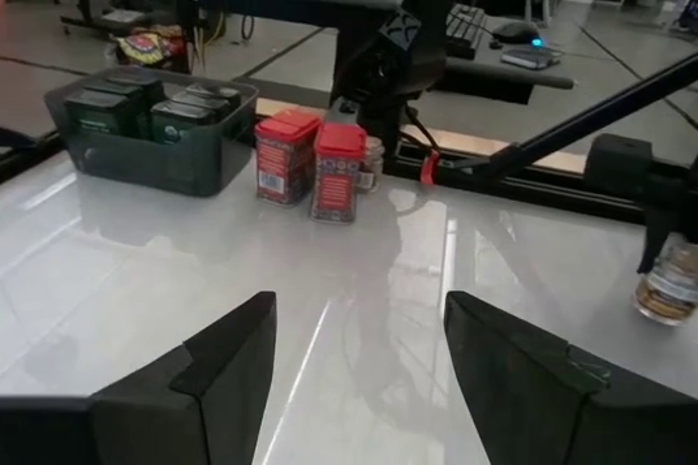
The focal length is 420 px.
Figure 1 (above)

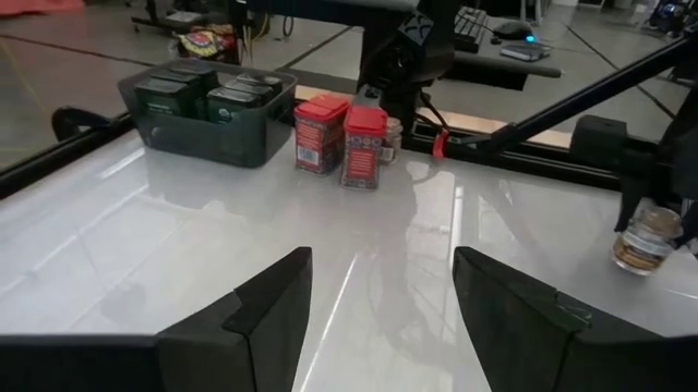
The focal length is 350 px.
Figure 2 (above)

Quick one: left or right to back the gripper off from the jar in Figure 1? left
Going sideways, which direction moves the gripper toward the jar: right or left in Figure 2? right
